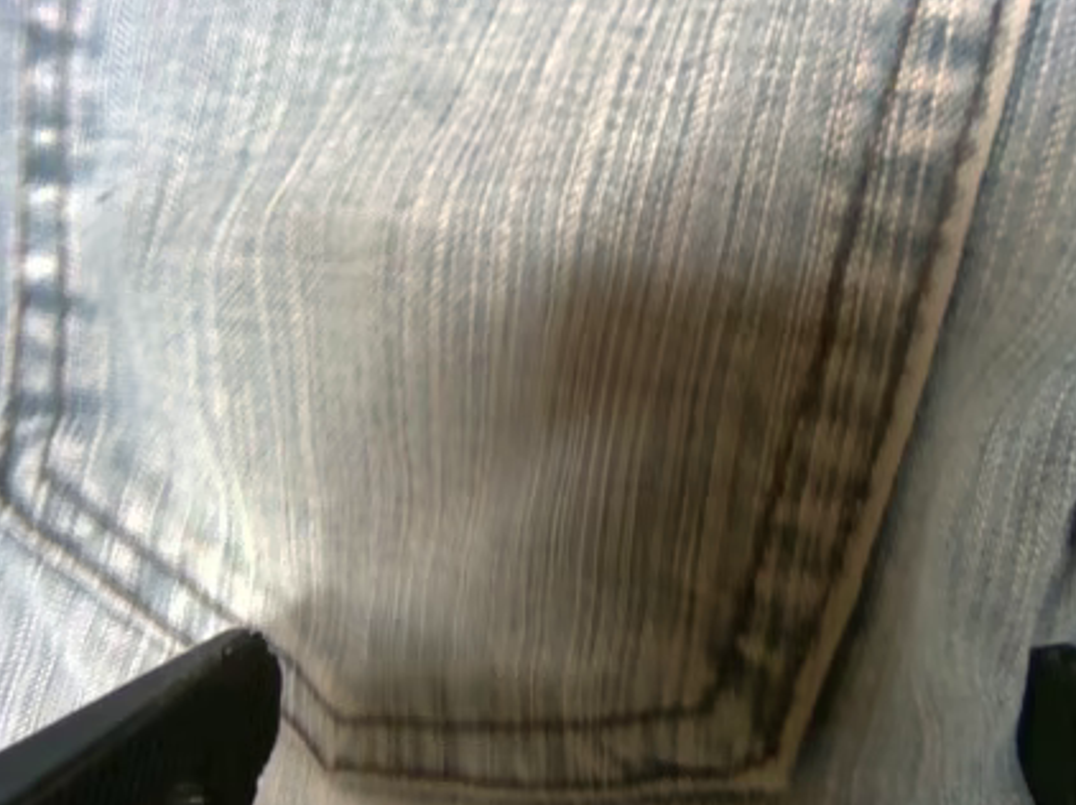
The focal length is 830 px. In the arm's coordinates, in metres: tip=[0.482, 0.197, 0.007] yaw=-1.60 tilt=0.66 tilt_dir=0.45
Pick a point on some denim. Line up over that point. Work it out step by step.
Denim: pixel (689, 329)
Spot straight below the gripper: (704, 644)
Gap right in the image ~ -0.001 m
Gap up in the image ~ 0.045 m
Image right, in the arm's axes = (cos(yaw), sin(yaw)) = (cos(-1.60), sin(-1.60)) = (-0.029, -1.000)
Image up, in the arm's axes = (-sin(yaw), cos(yaw)) = (1.000, -0.029)
Move = gap right * image right + gap up * image up = -0.001 * (-0.029, -1.000) + 0.045 * (1.000, -0.029) = (0.045, 0.000) m
New position = tip + move = (0.482, 0.197) + (0.045, 0.000) = (0.527, 0.197) m
Length of the move = sqrt(0.045**2 + 0.000**2) = 0.045 m
Lined up already (within 0.02 m)? 0.045 >= 0.02, so no
